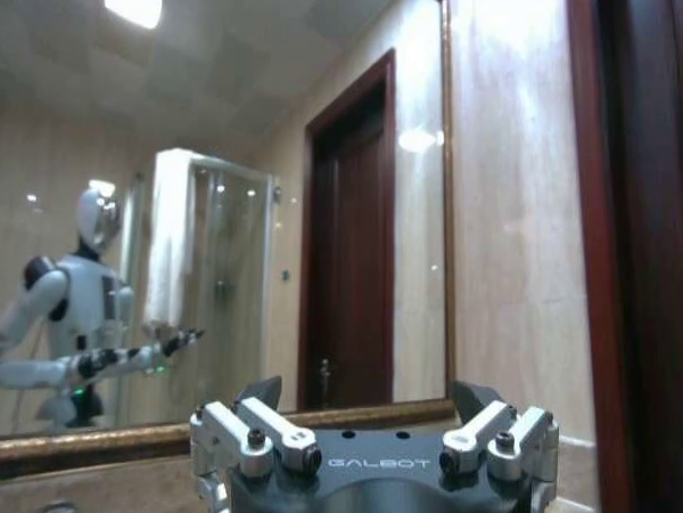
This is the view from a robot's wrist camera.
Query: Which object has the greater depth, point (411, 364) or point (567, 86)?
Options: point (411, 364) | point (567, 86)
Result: point (411, 364)
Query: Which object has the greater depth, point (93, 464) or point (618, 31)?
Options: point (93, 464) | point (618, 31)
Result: point (618, 31)
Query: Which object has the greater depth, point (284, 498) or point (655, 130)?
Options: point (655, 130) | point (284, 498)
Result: point (655, 130)
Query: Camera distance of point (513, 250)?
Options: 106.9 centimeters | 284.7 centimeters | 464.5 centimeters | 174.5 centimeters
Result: 106.9 centimeters
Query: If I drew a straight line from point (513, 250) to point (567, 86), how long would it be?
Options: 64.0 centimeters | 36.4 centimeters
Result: 36.4 centimeters
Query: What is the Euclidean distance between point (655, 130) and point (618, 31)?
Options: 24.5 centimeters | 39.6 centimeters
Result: 24.5 centimeters
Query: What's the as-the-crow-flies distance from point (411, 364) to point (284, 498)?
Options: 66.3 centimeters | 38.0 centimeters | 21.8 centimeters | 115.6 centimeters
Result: 115.6 centimeters
